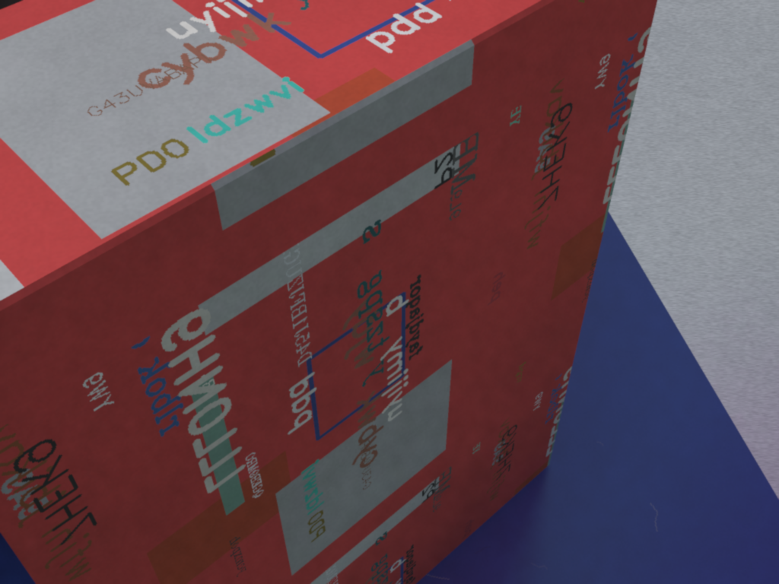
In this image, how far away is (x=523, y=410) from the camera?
0.276 m

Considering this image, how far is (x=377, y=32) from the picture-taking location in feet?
0.513

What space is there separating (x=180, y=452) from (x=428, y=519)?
12.6 centimetres

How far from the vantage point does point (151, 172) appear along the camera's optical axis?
0.436 ft

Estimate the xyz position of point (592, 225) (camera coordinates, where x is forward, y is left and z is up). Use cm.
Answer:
(23.3, -5.1, 1.7)

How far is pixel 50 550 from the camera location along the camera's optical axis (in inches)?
6.01

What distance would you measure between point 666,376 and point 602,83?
0.187 metres

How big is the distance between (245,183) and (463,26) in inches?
1.95

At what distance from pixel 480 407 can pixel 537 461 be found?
0.246 feet

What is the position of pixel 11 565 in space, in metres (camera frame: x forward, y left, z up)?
(0.304, 0.124, -0.090)

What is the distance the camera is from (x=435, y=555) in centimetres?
29.6

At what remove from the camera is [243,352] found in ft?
0.522

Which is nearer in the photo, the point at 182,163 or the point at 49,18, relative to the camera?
the point at 182,163

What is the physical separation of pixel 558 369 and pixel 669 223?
5.051 feet

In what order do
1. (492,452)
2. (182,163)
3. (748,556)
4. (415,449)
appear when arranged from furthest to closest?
(748,556) > (492,452) > (415,449) > (182,163)

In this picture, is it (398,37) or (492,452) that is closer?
(398,37)

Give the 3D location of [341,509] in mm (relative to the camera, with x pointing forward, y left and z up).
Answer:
(225, 12, -53)

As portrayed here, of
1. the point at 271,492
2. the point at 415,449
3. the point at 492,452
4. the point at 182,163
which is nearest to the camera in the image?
the point at 182,163

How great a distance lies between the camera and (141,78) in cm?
14.8

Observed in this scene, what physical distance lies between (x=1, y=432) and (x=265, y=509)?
0.255ft

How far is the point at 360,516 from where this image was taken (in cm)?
23.5

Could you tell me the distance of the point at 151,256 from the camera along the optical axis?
130mm
